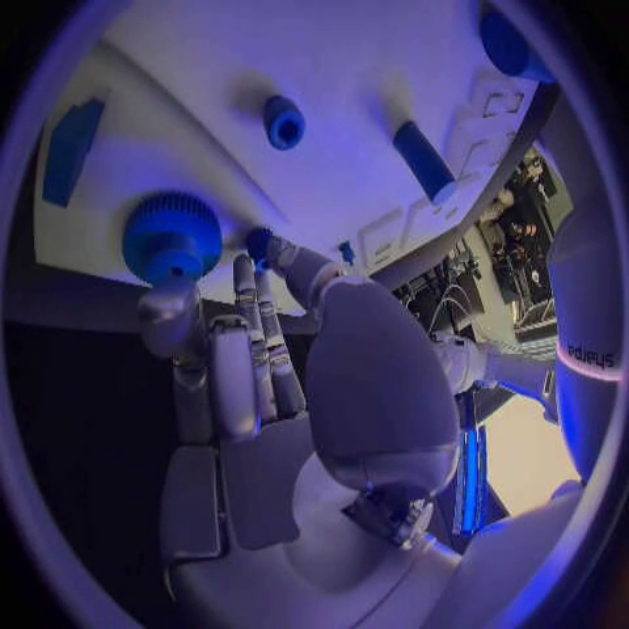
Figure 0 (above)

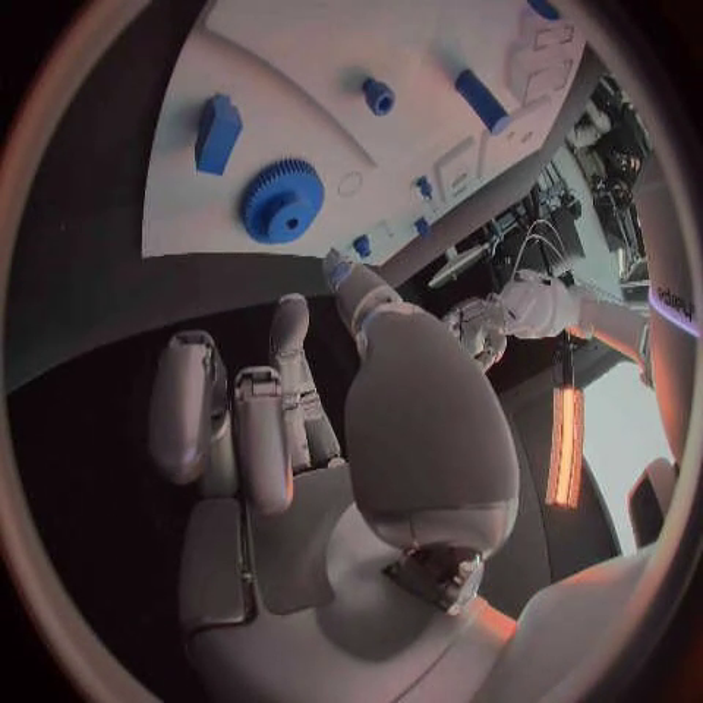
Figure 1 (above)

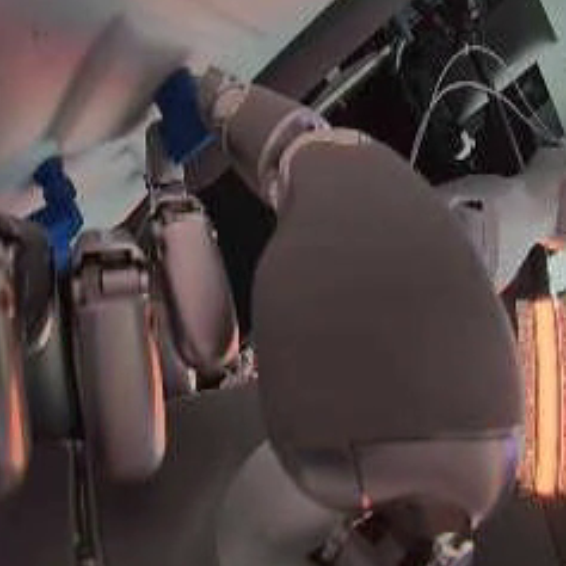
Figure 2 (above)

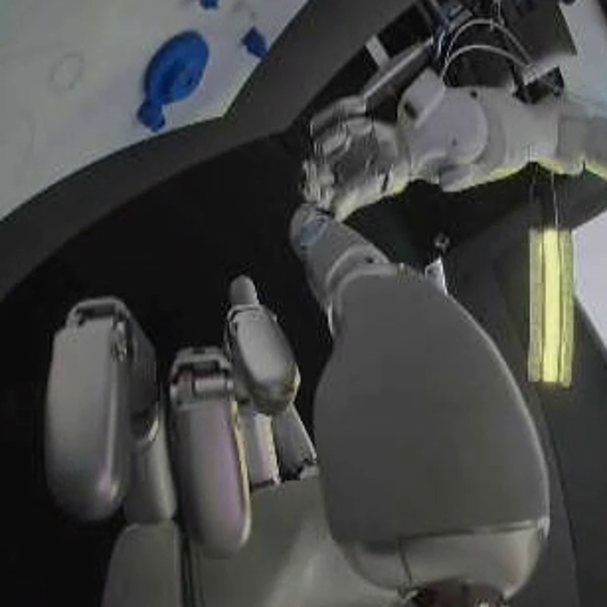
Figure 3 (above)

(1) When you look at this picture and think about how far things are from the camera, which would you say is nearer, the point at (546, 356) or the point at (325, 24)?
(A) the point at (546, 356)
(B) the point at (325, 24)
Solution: B
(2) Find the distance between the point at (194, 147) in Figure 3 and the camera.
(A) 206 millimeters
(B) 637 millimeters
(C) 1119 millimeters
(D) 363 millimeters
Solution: D
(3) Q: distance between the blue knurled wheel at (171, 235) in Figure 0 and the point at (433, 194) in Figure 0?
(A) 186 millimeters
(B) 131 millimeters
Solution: B
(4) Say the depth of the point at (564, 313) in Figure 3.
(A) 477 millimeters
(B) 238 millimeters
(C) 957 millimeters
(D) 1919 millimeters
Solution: A
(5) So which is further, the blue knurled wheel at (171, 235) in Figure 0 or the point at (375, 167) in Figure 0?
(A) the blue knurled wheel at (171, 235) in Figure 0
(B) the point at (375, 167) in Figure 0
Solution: B
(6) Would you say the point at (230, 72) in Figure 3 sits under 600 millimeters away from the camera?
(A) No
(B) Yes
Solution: B
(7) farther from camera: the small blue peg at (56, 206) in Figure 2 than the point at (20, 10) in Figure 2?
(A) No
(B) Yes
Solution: B
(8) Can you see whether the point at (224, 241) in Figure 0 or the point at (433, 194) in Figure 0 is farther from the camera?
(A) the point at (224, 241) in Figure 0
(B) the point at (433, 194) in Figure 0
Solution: A
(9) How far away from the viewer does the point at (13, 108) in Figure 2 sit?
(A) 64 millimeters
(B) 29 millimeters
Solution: A
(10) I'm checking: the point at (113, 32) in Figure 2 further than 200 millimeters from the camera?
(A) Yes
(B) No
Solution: B
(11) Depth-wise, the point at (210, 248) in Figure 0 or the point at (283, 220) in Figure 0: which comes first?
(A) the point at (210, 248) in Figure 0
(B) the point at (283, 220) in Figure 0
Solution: A
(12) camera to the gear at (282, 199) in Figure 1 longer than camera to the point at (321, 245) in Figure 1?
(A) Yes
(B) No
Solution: B
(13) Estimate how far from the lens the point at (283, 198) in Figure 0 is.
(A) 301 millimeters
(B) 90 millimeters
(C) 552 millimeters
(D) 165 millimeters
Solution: B
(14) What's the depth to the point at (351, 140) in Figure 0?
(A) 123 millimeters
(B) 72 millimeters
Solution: B
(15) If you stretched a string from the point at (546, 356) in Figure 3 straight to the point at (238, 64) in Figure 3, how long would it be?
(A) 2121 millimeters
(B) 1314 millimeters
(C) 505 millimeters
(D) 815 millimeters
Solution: D
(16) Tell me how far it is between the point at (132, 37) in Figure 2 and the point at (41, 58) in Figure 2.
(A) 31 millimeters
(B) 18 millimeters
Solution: A
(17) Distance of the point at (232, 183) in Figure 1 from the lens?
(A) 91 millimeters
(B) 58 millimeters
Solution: A
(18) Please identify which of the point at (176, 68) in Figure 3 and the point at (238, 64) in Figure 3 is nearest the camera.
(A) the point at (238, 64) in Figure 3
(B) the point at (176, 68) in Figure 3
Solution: B
